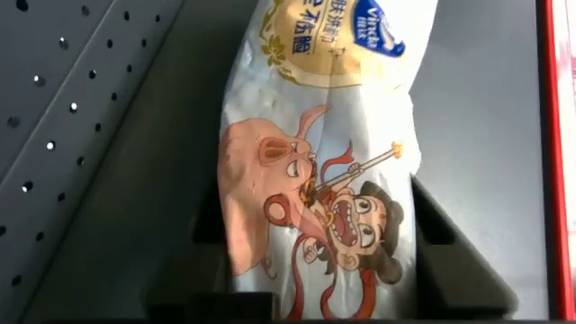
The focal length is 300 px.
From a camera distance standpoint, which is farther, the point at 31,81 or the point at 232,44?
the point at 232,44

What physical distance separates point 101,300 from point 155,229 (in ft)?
0.156

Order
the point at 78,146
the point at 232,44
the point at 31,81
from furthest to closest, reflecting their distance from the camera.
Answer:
the point at 232,44 > the point at 78,146 > the point at 31,81

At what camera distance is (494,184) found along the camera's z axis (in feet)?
0.540

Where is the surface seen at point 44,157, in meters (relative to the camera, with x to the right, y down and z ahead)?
(-0.134, -0.005, 0.161)

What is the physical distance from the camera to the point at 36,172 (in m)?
0.158

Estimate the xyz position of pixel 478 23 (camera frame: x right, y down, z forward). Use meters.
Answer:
(0.133, -0.101, 0.207)

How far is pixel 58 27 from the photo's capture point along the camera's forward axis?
0.504 feet

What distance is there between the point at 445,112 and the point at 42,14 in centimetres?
22.8

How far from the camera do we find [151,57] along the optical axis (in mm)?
215

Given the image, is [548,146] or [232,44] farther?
[232,44]

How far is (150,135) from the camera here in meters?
0.200

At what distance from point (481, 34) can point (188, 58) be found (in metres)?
0.208

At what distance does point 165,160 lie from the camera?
195 mm

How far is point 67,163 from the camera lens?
0.173 meters

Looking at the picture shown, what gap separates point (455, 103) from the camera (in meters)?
0.185

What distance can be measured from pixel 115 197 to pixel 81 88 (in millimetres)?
68

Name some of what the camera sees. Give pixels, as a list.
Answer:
- pack (314,180)
